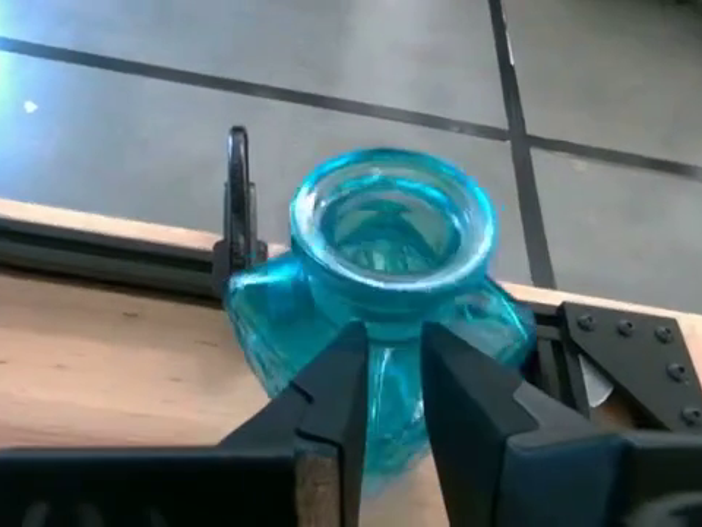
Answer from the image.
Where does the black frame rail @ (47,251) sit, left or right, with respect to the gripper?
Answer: left
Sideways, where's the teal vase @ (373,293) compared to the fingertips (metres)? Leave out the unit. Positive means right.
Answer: -0.005
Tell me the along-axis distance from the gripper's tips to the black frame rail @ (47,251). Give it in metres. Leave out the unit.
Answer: 0.110
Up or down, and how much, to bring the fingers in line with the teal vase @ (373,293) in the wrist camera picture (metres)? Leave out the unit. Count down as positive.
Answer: -0.015
